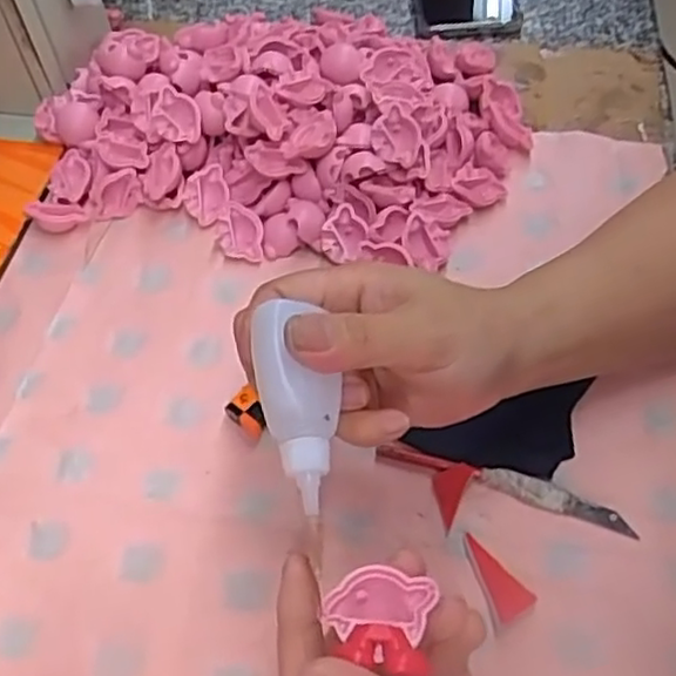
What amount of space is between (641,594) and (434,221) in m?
0.215

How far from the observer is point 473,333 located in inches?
11.50

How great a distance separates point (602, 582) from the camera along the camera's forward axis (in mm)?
345

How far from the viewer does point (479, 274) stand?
44.3 centimetres

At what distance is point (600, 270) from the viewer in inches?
13.81

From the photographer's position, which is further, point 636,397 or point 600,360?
point 636,397

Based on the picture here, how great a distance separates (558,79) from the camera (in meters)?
0.532

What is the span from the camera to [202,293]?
44.3 cm

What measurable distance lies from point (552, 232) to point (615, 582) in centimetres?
20.3

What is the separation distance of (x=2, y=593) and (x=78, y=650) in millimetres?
45

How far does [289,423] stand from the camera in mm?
268

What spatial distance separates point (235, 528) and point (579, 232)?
0.262 m

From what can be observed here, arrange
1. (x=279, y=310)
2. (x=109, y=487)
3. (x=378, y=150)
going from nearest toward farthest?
(x=279, y=310) → (x=109, y=487) → (x=378, y=150)

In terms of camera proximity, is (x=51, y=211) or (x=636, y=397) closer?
(x=636, y=397)

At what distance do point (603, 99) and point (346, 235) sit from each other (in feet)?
0.700

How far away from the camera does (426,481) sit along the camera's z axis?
1.210 ft

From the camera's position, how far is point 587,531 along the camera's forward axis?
35.6cm

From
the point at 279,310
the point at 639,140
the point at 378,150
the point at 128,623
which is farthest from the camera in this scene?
the point at 639,140

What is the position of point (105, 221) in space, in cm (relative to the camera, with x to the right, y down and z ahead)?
(-14.5, -7.3, 46.9)

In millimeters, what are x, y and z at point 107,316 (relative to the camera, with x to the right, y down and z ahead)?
(-130, -12, 428)

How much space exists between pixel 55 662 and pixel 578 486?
245mm

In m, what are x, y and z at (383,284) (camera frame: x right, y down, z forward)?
(0.017, -0.021, 0.299)

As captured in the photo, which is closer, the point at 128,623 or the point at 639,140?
the point at 128,623
